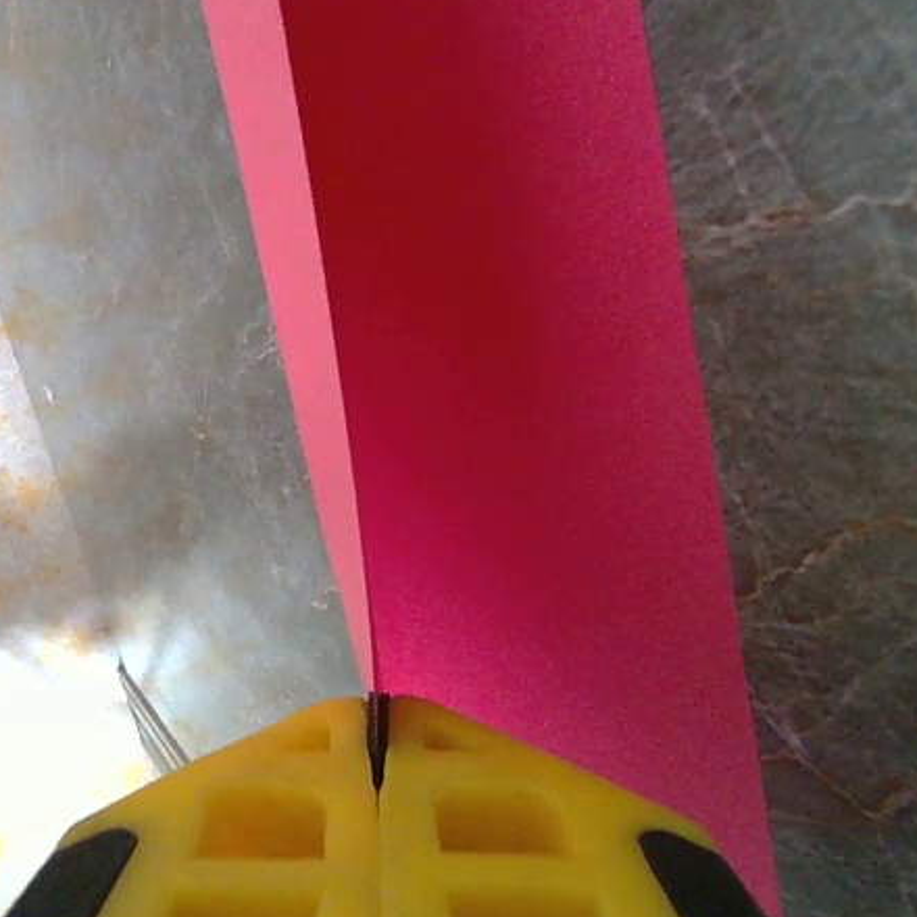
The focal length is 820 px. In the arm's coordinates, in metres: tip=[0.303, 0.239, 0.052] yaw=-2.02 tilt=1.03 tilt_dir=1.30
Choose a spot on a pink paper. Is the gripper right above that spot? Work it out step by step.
Pink paper: pixel (532, 482)
Going straight down, the gripper lands at: (540, 658)
Offset right in the image: about -0.008 m
Offset up in the image: about 0.022 m
Image right, in the arm's axes = (cos(yaw), sin(yaw)) = (cos(-2.02), sin(-2.02)) = (-0.434, -0.901)
Image up, in the arm's axes = (-sin(yaw), cos(yaw)) = (0.901, -0.434)
Move = offset right * image right + offset up * image up = -0.008 * (-0.434, -0.901) + 0.022 * (0.901, -0.434) = (0.023, -0.002) m
New position = tip + move = (0.303, 0.239) + (0.023, -0.002) = (0.326, 0.237) m
Distance to move = sqrt(0.023^2 + (-0.002)^2) = 0.023 m
Lined up (within 0.02 m)? 0.023 >= 0.02, so no
